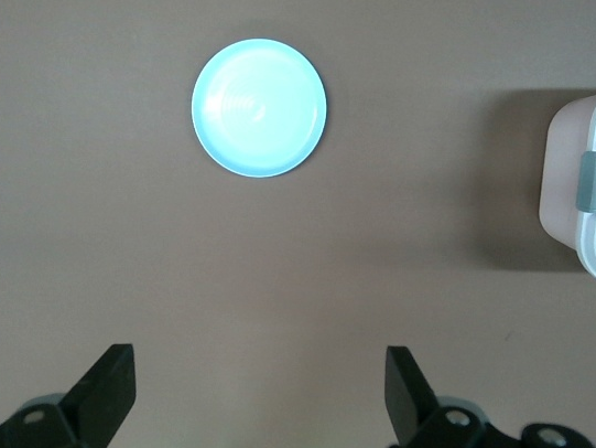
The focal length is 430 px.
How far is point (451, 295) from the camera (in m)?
0.636
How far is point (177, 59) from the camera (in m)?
0.594
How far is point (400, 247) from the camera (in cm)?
62.7
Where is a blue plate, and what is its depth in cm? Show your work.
Location: (259, 107)
Edge pixels: (258, 39), (258, 177)
Span in pixels = 177 - 39 = 138 px
Actual span ≈ 18.6 cm
Distance from the camera = focal length × actual span / span in pixels = 430 × 18.6 / 138 = 58.0 cm
